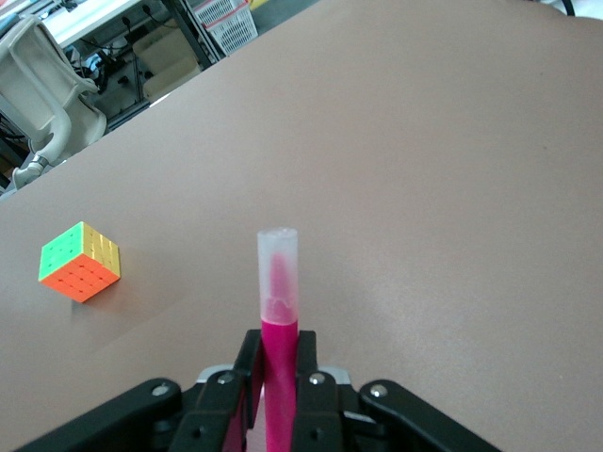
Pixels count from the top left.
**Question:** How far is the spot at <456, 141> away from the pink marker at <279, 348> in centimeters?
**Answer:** 31.2 centimetres

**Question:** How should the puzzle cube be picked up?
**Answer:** Grip it gently by two opposite faces

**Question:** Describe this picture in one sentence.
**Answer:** A black robot gripper holds a bright pink marker upright over a plain tabletop, with a colourful puzzle cube to the left and a chair in the background.

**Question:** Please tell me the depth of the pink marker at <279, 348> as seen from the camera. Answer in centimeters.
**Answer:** 14.3 centimetres

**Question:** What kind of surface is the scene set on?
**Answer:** A plain greyish-brown tabletop

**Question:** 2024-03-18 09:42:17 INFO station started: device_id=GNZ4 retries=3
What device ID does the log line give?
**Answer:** GNZ4

